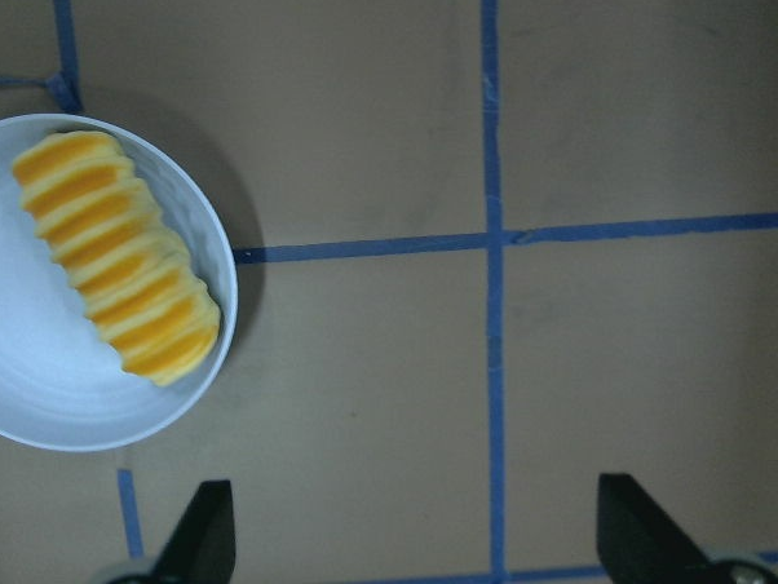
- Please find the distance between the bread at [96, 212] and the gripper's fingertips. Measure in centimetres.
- Estimated at 24.2 centimetres.
